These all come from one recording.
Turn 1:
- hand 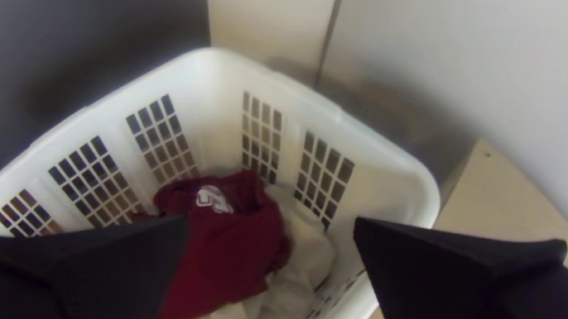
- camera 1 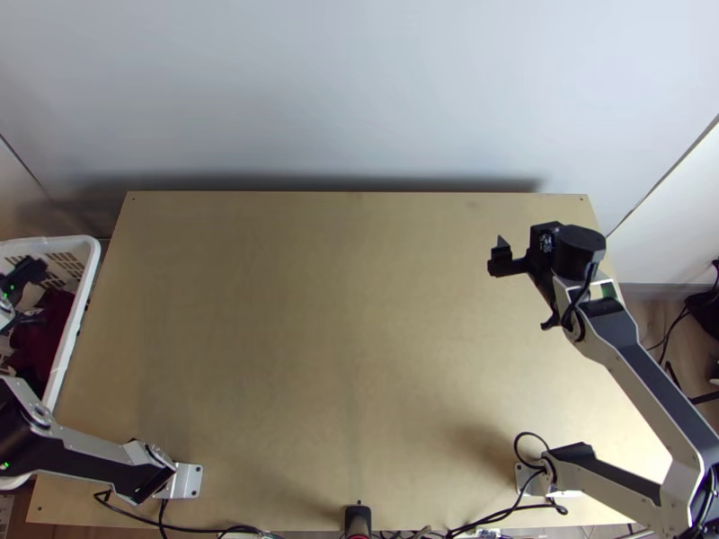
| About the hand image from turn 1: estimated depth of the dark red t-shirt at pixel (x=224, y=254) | 12.4 inches |
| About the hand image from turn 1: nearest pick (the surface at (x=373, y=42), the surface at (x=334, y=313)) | the surface at (x=334, y=313) |
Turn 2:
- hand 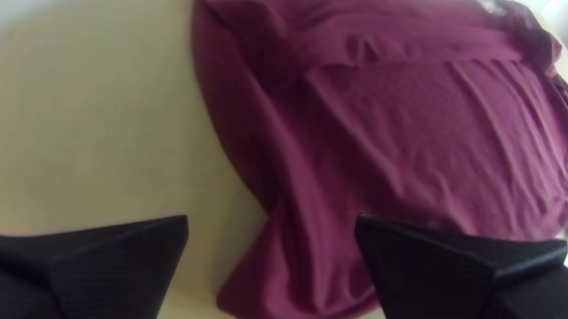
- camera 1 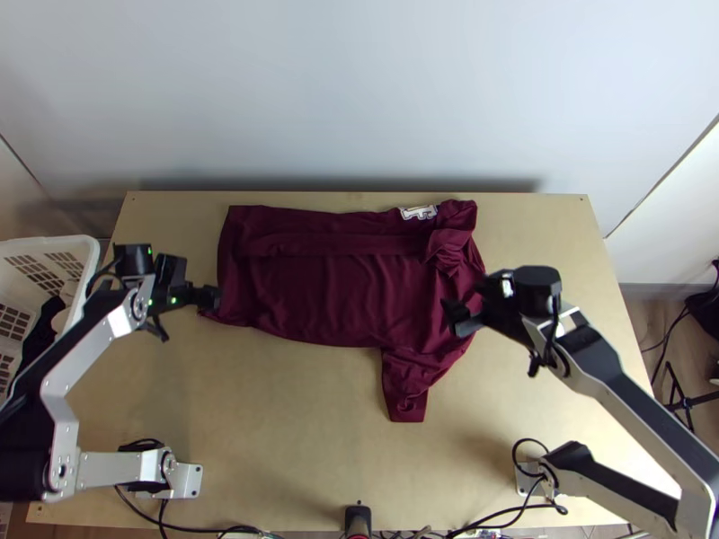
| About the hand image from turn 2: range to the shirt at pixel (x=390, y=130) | 8.4 inches |
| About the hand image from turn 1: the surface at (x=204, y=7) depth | 35.5 inches |
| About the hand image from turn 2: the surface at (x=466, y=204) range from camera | 7.8 inches |
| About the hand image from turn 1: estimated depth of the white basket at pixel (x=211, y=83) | 16.9 inches |
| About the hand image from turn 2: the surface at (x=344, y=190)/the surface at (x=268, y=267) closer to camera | the surface at (x=268, y=267) |
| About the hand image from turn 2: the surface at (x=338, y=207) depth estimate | 7.2 inches |
